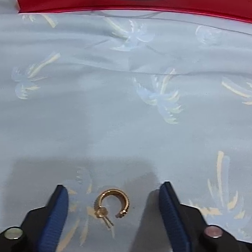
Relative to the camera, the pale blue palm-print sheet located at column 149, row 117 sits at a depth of 6.1 in.
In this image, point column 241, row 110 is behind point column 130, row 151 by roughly 0.8 in.
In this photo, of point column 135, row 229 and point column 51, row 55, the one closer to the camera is point column 135, row 229.
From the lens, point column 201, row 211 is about 4.8 in away.
